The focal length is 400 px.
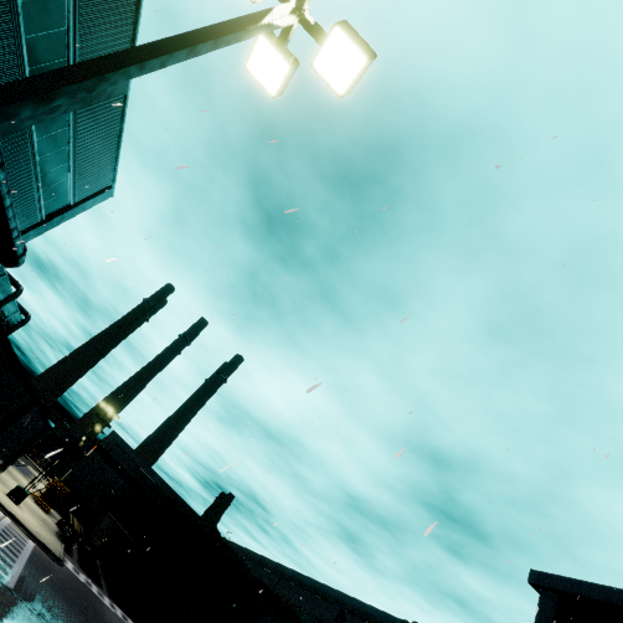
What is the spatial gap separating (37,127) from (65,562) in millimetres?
33980

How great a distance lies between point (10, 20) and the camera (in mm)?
9989

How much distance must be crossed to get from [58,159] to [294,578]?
132 ft

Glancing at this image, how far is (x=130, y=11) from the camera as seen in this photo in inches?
503

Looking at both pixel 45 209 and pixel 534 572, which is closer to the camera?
pixel 45 209

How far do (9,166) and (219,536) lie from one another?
59.3 m

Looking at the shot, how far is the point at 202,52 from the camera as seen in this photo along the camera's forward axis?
4080 millimetres

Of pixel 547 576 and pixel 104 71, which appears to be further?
pixel 547 576

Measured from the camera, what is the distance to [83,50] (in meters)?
12.6

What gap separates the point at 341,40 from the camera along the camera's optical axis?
495 centimetres

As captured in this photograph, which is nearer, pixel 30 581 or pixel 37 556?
pixel 30 581

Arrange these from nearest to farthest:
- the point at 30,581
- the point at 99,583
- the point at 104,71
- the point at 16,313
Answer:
the point at 104,71 → the point at 30,581 → the point at 99,583 → the point at 16,313

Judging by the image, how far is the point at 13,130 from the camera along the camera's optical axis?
12885mm

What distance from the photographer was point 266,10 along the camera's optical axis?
4.63 metres

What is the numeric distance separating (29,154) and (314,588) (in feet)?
127

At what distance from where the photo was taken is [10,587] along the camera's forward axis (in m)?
17.3

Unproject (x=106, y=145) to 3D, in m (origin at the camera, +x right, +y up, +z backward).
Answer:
(-9.89, 8.00, -18.08)

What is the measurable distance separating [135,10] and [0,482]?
4149 cm

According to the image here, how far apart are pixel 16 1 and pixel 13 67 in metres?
2.09

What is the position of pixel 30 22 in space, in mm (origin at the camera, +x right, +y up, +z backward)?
(-8181, 8404, -10591)

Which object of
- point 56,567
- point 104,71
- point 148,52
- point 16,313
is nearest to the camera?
point 104,71

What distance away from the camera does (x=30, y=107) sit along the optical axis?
2.95 meters

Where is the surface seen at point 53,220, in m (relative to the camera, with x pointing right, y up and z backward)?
(-13.26, 4.76, -19.54)
